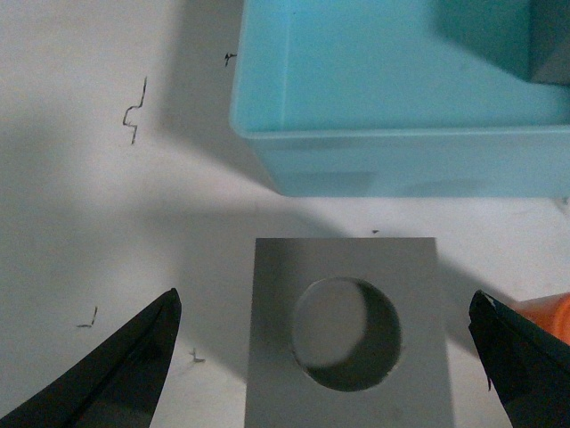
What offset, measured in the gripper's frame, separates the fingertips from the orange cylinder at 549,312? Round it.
right 11 cm, down 5 cm and forward 4 cm

